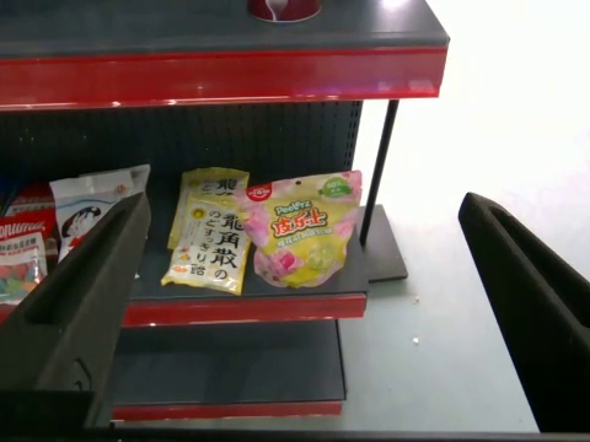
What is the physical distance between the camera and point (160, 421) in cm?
98.7

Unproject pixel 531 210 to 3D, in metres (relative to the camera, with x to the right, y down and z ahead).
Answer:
(0.864, -0.038, 1.527)

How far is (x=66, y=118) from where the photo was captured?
2.409 ft

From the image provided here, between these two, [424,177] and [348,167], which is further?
[424,177]

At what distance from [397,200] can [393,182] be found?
9.1 centimetres

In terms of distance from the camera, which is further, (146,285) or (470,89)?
(470,89)

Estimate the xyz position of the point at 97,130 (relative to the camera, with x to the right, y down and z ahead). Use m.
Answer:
(-0.384, -0.175, 0.759)

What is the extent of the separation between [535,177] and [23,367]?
1852 mm

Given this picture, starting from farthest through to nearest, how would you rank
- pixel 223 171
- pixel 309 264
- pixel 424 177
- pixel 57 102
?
pixel 424 177
pixel 223 171
pixel 309 264
pixel 57 102

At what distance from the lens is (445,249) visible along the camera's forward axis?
1391 millimetres

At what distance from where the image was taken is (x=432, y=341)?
1186 mm

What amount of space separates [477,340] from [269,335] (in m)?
0.613

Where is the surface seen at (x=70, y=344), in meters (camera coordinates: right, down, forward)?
(-0.042, 0.023, 0.072)

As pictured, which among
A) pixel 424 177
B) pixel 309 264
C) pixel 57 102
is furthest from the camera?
pixel 424 177

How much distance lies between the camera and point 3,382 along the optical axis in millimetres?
61

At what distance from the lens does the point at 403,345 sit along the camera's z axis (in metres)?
1.174

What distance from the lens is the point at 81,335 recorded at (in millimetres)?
76

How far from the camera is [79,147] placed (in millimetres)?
779

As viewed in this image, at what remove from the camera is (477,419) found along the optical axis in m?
1.067

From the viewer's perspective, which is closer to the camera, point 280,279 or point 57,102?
point 57,102

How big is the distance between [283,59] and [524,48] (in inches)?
87.81

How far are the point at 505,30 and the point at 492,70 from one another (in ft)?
1.224

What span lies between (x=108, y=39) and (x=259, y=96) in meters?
0.135
